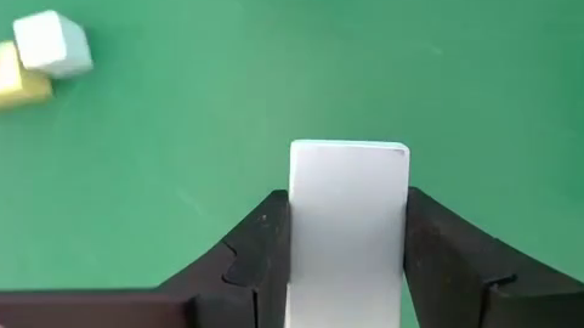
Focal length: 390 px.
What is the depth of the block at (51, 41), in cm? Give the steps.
Actual size ≈ 4.3 cm
Edges: (44, 12), (61, 77)
Apparent size = √((61 − 44)² + (77 − 12)²) = 67 px
Distance from the camera = focal length × actual size ÷ apparent size = 390 × 4.3 ÷ 67 = 25.0 cm
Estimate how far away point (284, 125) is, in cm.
26.1
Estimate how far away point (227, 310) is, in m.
0.050
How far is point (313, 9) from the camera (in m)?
0.264
